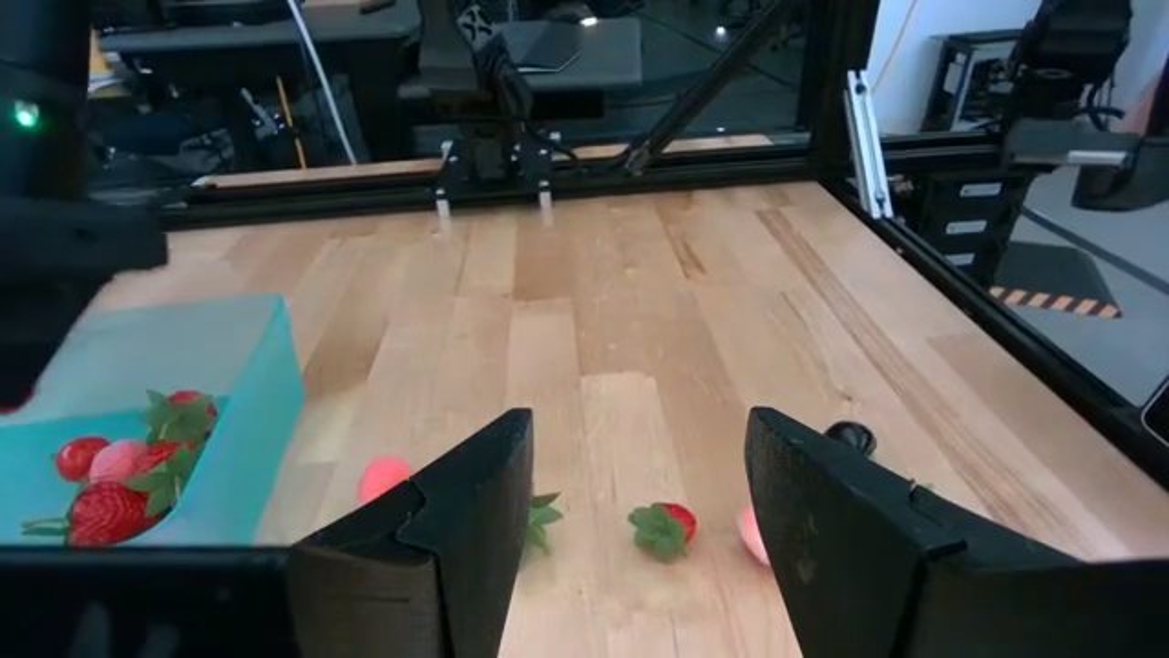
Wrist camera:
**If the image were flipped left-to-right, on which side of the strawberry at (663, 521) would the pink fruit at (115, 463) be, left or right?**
Right

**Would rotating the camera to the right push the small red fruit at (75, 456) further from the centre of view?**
Yes

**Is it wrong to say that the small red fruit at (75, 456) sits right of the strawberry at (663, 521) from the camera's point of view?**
Yes

